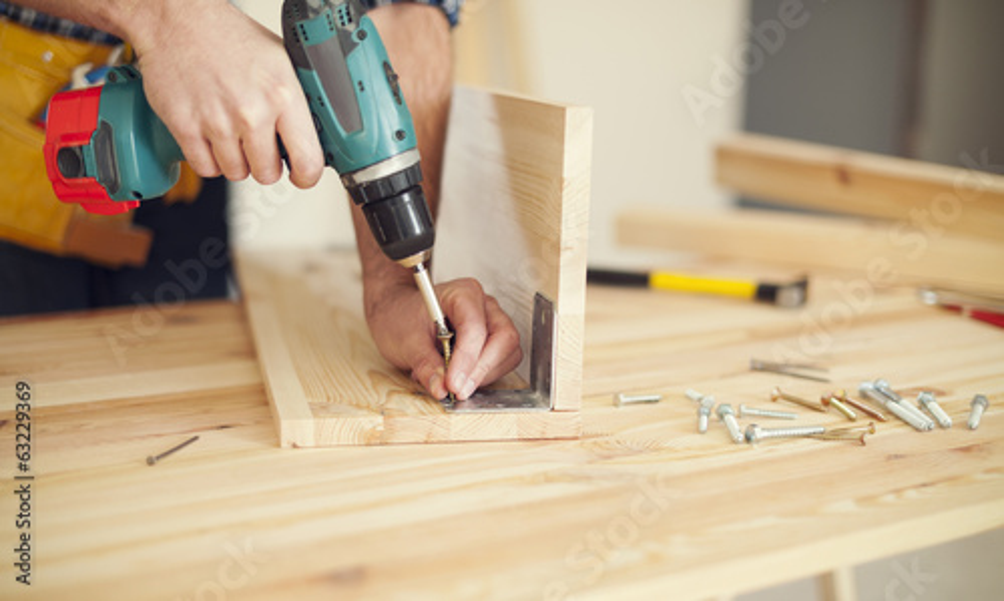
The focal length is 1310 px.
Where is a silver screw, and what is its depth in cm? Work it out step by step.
Position in the image: (780, 433)
Endpoints: (745, 437), (824, 431)
Apparent size = sqrt((824 - 745)**2 + (437 - 431)**2) = 79 px
Actual size ~ 4.9 cm
Distance from the camera = focal length * actual size / apparent size = 1310 * 4.9 / 79 = 81.3 cm
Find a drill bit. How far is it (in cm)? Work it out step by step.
Position in the image: (436, 318)
Endpoints: (420, 262), (452, 405)
Apparent size = sqrt((452 - 420)**2 + (405 - 262)**2) = 147 px
Actual size ~ 9.7 cm
Distance from the camera = focal length * actual size / apparent size = 1310 * 9.7 / 147 = 86.4 cm
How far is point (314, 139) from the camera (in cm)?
83.5
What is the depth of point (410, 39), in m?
1.040
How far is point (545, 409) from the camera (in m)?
0.836
